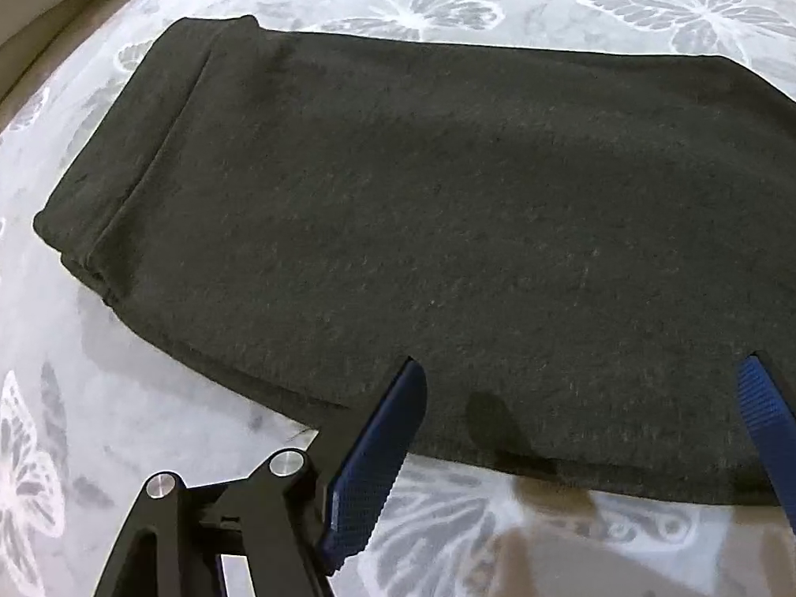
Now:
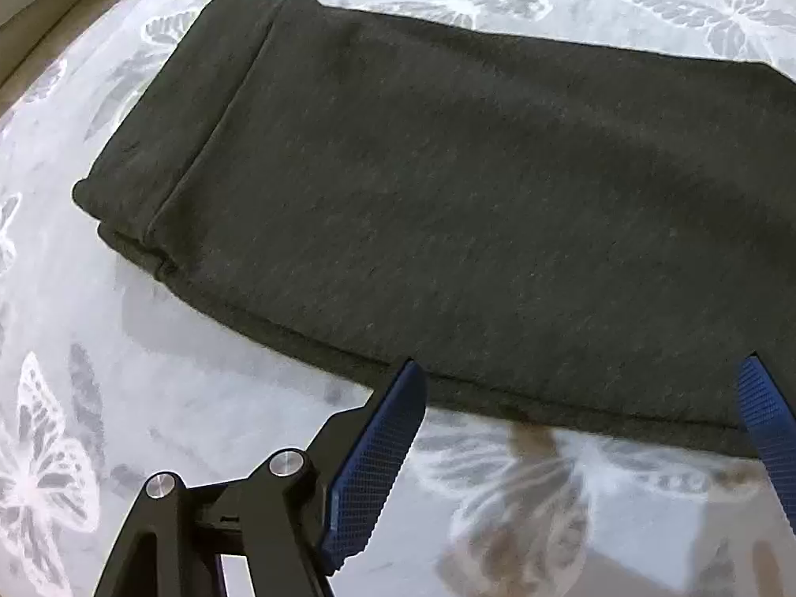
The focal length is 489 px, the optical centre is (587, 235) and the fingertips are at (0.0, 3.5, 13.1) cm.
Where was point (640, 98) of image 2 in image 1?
[575, 101]
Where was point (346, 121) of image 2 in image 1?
[267, 147]
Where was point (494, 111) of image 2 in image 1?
[413, 128]
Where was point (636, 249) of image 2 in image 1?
[551, 273]
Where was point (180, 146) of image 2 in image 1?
[121, 177]
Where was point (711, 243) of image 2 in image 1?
[639, 257]
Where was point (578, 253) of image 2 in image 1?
[483, 279]
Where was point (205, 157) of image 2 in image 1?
[143, 187]
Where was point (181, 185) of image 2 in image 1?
[118, 215]
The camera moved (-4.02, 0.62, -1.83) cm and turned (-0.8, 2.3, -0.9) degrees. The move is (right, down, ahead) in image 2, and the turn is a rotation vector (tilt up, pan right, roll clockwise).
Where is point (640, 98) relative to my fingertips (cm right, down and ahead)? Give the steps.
In image 1: (575, 101)
Lens distortion: small
Corrected for the turn = (575, 101) rotated by (0.8, -2.3, 0.9) degrees = (557, 93)
Disparity in x = 557 - 640 = -83 px
Pixels from centre = 557 - 587 = -30 px
Depth = (focal length * move right - pixels from centre * move ahead) / disparity = (489 * (-4.02) - (-30) * (-1.83)) / (-83) = (-1965.78 - 54.9) / (-83) = -2020.68 / (-83) = 24.3 cm
Right of the camera ~ 2.7 cm
Down from the camera ~ -7.0 cm
Offset = (right, down, depth) - fingertips = (2.7, -7.0, 24.3) - (0.0, 3.5, 13.1) = (2.7, -10.5, 11.2) cm
Between the fingers? no
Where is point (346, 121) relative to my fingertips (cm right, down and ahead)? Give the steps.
In image 1: (267, 147)
Lens distortion: too large to triangulate
Depth ~ 18.5 cm
Right of the camera ~ -10.2 cm
Down from the camera ~ -4.8 cm
Offset = (right, down, depth) - fingertips = (-10.2, -4.8, 18.5) - (0.0, 3.5, 13.1) = (-10.2, -8.3, 5.4) cm
Between the fingers? no
